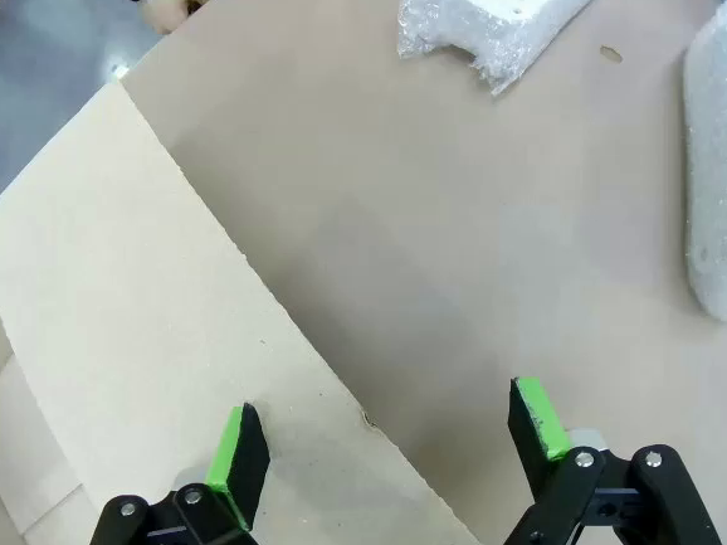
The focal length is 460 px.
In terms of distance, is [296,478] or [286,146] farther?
[286,146]

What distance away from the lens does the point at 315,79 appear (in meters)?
0.271

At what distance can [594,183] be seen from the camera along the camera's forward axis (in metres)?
0.234

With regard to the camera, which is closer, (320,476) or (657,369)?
(320,476)

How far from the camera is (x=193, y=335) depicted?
0.496 feet

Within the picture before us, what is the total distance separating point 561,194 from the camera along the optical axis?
237 mm

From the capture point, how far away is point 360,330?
0.250 metres

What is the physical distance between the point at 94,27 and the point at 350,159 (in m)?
1.892

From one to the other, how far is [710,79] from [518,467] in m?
0.243

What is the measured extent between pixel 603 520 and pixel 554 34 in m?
0.258

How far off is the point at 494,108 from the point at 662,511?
23.1cm

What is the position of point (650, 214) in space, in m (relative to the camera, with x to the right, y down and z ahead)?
(0.167, -0.033, 0.226)

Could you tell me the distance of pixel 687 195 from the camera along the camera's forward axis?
21.8 centimetres

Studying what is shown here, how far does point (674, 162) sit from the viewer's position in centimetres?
22.6

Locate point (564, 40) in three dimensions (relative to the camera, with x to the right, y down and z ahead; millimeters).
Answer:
(129, -148, 245)

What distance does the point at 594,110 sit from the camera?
0.780ft

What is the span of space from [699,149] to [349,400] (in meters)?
0.230

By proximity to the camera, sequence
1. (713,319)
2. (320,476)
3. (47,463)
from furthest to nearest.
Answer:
(47,463) > (713,319) > (320,476)

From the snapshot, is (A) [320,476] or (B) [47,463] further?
(B) [47,463]

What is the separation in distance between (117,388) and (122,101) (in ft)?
0.399

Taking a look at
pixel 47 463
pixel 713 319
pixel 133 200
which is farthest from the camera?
pixel 47 463

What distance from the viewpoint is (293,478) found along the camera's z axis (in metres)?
0.140

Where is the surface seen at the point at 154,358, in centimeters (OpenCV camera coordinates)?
(-7.7, 3.1, 15.3)
